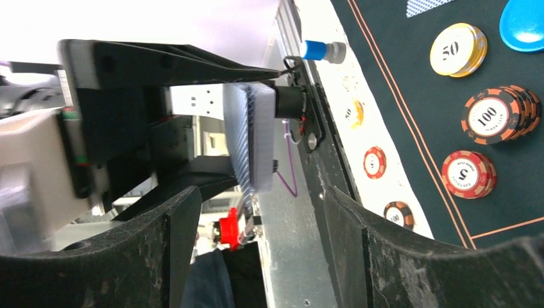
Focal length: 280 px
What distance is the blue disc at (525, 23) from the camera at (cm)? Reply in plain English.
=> Approximately 19.2 cm.
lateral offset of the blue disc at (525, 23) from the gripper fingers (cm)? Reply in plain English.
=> Approximately 18.1 cm to the right.
